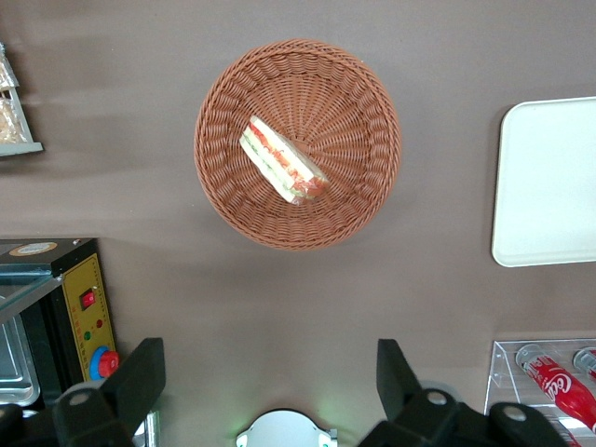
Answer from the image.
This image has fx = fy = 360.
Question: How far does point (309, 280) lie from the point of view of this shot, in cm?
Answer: 62.8cm

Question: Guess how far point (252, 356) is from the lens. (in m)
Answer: 0.672m

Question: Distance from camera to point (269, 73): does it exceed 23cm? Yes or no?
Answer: Yes

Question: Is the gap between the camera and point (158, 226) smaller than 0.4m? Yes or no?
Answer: No

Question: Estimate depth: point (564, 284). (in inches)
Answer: 24.6in

